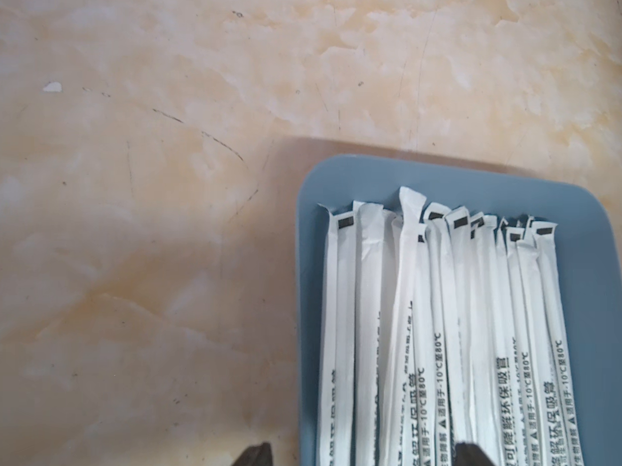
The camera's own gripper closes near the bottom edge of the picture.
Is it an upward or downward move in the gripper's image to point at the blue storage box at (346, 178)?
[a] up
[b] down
[a] up
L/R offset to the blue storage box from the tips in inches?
0.2 in left
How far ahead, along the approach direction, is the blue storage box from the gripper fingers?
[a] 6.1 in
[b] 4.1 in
[b] 4.1 in
